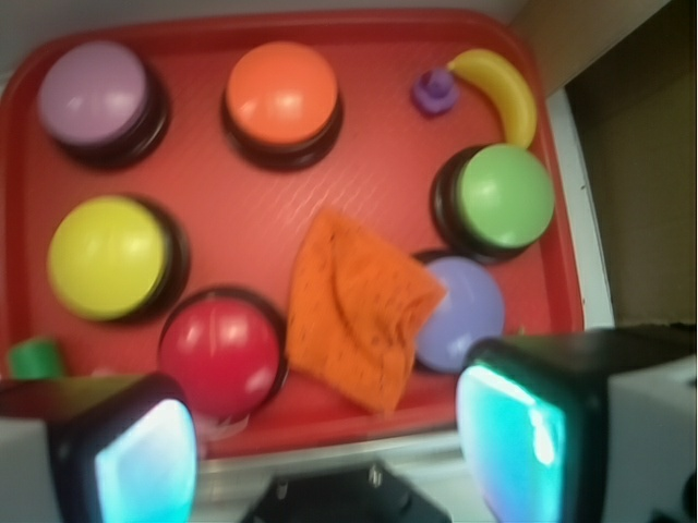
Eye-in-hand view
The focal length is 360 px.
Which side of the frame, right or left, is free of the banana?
left

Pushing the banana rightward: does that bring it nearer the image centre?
no

